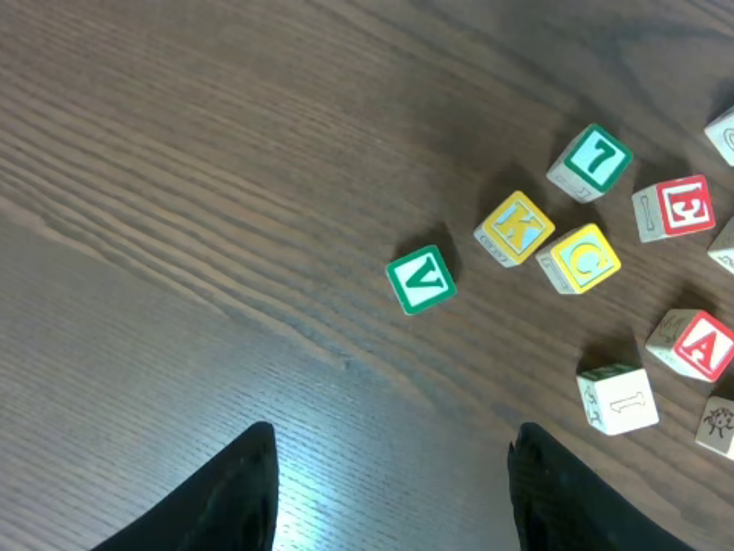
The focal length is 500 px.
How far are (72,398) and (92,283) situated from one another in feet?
0.228

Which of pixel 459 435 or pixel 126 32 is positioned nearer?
pixel 459 435

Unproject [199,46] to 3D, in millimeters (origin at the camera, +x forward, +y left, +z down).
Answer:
(312, 104, -142)

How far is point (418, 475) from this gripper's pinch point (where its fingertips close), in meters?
0.217

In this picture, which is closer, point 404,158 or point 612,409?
point 612,409

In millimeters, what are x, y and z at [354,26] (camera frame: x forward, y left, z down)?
(309, 8, -155)

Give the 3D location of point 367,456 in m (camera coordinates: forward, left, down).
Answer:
(0.294, -0.001, 0.108)

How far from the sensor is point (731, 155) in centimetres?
28.8

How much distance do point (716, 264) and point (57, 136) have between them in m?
0.412

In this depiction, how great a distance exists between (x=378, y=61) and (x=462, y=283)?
0.147 m

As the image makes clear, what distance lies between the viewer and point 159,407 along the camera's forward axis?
301mm

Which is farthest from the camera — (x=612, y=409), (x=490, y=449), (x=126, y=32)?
(x=126, y=32)

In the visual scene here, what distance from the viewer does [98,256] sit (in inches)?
12.11

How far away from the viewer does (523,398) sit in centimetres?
29.3

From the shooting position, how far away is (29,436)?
303 mm

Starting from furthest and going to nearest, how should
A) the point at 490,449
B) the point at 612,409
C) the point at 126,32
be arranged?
1. the point at 126,32
2. the point at 490,449
3. the point at 612,409

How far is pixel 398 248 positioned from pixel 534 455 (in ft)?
0.739

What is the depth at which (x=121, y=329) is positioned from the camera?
304 mm

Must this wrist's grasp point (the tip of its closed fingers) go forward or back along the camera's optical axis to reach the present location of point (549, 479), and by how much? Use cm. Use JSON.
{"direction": "back", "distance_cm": 2.4}

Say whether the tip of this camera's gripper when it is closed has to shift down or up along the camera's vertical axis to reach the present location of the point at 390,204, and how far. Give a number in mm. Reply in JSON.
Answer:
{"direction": "up", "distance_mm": 77}

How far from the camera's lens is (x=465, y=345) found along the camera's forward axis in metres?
0.296

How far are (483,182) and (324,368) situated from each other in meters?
0.147

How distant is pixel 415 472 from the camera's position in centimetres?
29.3

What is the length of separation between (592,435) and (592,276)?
0.326ft

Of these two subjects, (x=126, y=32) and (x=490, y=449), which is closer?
(x=490, y=449)

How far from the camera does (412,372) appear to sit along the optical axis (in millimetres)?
296

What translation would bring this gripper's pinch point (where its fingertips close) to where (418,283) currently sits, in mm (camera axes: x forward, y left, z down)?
(173, -24, -29)
